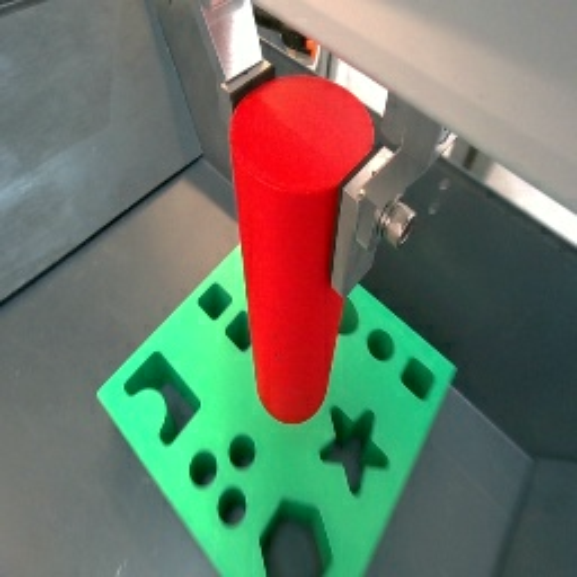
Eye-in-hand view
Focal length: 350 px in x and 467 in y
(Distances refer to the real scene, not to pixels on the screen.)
Between the point at 447,445 and the point at 519,345, the distance is 0.097 meters.
Along the camera's viewing axis, the point at 237,393 is 0.304 meters out.
Of the point at 364,553 and the point at 553,460, the one with the larger depth is the point at 553,460.
The point at 420,515 sits 0.313 meters from the camera.
Between the point at 537,539 and the point at 447,445, the one more in the foreground is the point at 537,539.
The segment joining the point at 420,515 and the point at 237,393 has a length of 0.183 meters.
The distance from the camera to the point at 519,345 is 0.315 meters.
